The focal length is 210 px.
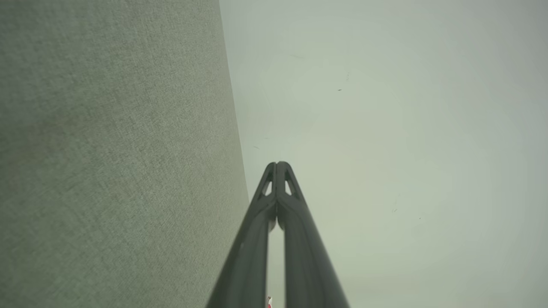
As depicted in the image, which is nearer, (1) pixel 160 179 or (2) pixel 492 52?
(1) pixel 160 179

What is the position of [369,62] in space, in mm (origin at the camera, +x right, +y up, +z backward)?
(227, 240, -487)

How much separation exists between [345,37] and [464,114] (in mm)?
353

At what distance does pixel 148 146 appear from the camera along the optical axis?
0.185 m

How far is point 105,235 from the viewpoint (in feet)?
0.477

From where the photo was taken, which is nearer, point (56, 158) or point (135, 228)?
point (56, 158)

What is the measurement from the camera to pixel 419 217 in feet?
2.108

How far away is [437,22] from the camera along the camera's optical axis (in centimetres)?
42.0

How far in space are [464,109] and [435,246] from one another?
47.1cm

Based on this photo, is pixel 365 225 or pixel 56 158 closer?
pixel 56 158

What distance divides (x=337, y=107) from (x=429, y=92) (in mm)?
216

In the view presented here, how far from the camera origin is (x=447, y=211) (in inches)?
24.62

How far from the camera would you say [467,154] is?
540 mm

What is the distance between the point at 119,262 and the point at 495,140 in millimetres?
800

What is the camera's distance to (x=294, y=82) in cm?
52.9

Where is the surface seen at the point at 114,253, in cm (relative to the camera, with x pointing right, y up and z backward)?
(-12.3, -7.0, -15.2)

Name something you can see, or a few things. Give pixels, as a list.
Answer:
- small triangular cut-out (268, 188)

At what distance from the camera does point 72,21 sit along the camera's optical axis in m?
0.118
